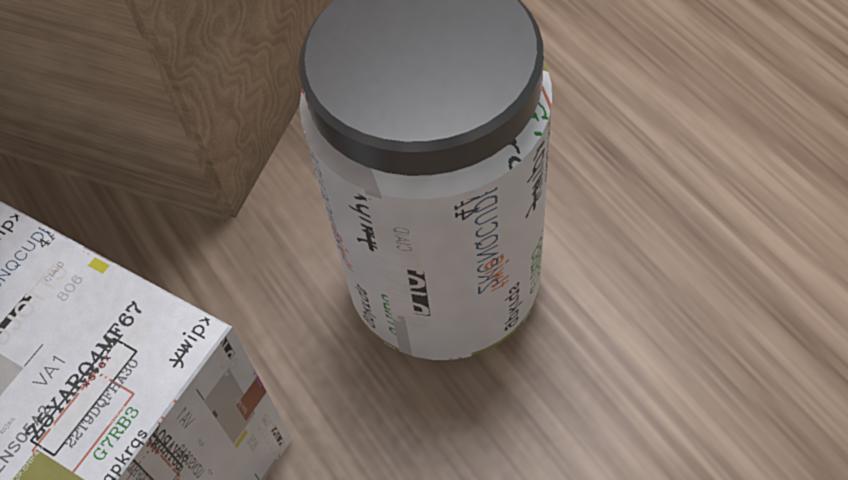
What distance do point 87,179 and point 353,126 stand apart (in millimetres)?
210

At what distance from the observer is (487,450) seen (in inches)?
13.78

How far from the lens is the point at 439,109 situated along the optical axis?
0.860 feet

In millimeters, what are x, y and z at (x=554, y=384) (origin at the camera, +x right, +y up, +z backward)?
(49, -54, -361)

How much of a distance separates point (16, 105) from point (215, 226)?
3.63 inches

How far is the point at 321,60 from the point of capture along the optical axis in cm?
27.4

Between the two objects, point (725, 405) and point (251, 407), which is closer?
point (251, 407)

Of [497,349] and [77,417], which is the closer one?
[77,417]

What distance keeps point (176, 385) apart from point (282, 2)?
187 mm

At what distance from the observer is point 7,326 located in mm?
282

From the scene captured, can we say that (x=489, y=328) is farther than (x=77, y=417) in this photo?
Yes

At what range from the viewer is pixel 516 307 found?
35.2 centimetres

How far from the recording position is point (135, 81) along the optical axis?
340 millimetres

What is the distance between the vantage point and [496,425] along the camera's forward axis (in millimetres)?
355

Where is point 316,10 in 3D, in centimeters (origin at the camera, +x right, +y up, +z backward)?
(-4.8, 10.1, -42.9)

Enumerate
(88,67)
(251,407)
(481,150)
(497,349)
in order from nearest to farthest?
(481,150) → (251,407) → (88,67) → (497,349)

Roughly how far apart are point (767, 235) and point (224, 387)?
0.225 meters

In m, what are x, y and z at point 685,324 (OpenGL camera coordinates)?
(0.100, -0.032, -0.370)

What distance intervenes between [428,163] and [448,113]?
14mm

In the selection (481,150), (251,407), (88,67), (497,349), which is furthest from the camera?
(497,349)

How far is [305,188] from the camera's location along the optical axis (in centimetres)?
41.6

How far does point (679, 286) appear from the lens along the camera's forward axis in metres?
0.379

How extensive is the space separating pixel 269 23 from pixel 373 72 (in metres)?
0.135
